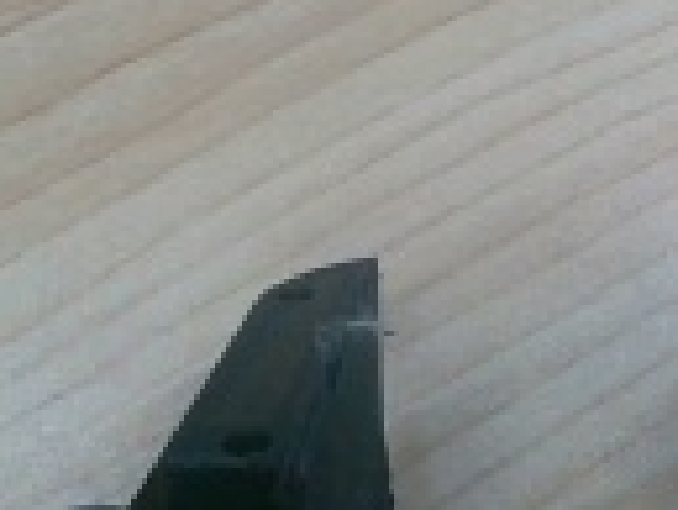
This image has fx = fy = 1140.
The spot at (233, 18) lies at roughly 144 mm from the camera.
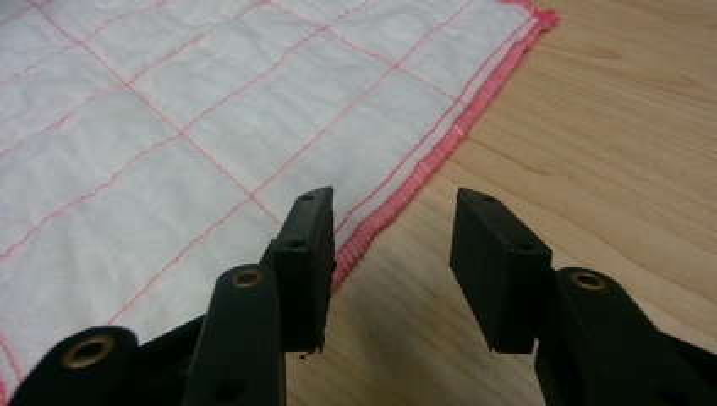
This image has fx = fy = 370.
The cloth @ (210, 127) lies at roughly 157 mm from the camera.
